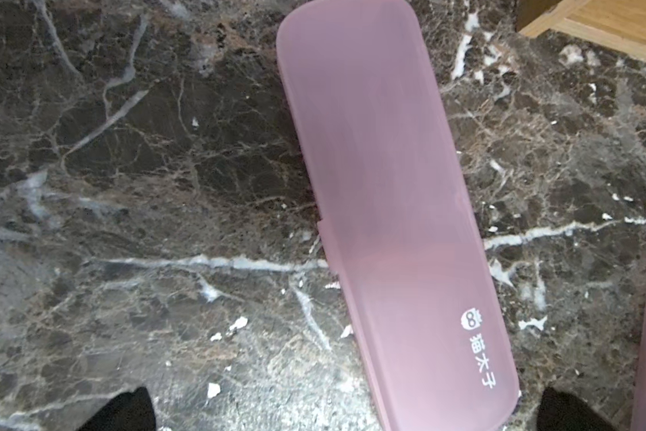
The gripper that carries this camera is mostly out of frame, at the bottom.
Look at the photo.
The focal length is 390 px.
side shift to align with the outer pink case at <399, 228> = 22 mm right
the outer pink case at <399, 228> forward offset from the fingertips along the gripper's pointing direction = 97 mm
